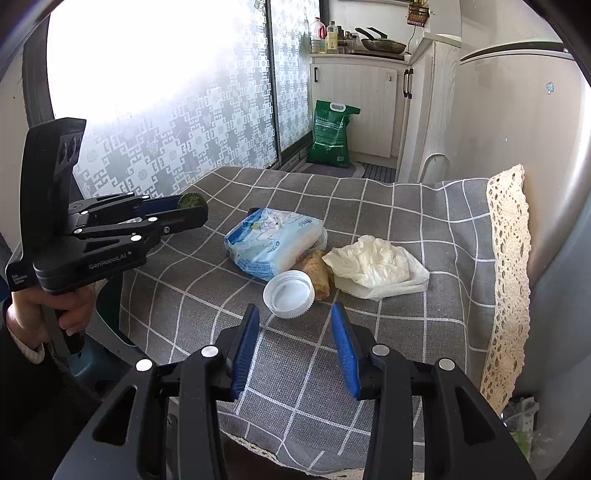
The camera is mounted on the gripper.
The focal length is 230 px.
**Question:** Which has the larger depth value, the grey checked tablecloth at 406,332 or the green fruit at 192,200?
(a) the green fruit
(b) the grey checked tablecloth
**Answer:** a

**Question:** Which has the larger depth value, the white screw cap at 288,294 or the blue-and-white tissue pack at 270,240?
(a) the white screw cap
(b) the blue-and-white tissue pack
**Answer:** b

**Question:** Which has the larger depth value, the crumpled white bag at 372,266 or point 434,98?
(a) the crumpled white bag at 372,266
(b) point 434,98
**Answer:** b

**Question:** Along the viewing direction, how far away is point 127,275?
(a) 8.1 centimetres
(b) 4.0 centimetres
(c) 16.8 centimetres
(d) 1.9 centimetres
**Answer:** c

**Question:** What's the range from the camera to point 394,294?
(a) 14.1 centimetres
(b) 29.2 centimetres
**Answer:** a

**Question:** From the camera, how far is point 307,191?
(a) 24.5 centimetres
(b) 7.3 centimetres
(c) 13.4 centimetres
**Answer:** a

